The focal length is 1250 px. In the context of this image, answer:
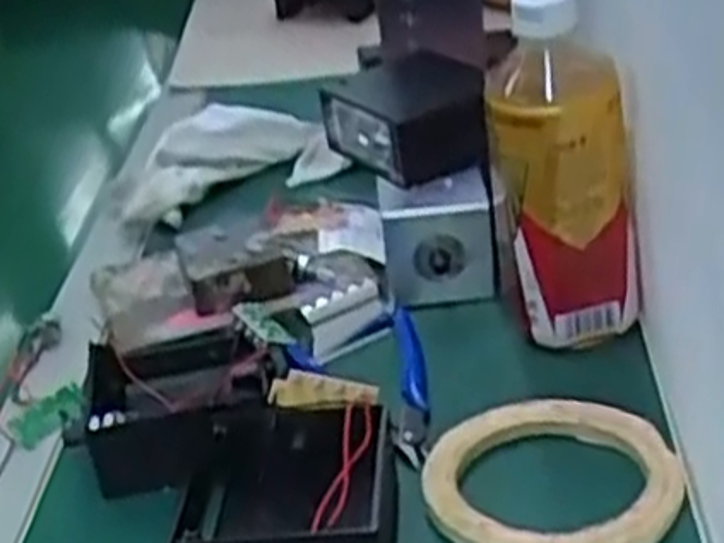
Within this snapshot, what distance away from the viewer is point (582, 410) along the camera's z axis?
0.584 m

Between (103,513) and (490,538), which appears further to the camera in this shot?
(103,513)

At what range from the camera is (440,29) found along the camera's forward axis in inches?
34.47

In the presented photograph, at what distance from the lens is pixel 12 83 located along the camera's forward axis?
1.491 m

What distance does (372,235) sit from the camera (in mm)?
792

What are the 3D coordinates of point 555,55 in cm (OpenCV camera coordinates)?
(10.0, -11.2, 63.9)

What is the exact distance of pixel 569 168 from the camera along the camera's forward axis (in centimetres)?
59.7

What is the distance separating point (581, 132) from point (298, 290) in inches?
7.88

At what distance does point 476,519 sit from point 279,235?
0.949 feet

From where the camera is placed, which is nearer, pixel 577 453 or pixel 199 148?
pixel 577 453

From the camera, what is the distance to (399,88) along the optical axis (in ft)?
2.854

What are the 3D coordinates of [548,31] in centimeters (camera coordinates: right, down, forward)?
(9.4, -12.1, 62.3)

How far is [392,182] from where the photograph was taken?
72.8 cm

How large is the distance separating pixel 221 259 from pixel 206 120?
211mm

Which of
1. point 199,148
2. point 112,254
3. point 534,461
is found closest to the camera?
point 534,461

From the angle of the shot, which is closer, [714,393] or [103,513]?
[714,393]

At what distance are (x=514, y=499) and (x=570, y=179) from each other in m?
0.156

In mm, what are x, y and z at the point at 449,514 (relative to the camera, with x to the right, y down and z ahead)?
(38, 105, 538)

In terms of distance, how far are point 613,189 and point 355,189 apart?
0.212m

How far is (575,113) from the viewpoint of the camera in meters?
0.605

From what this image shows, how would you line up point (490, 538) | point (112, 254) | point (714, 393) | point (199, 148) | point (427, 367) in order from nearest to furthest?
point (714, 393)
point (490, 538)
point (427, 367)
point (112, 254)
point (199, 148)

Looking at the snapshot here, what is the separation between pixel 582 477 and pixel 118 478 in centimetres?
21.7

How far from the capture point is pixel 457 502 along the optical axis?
541 millimetres
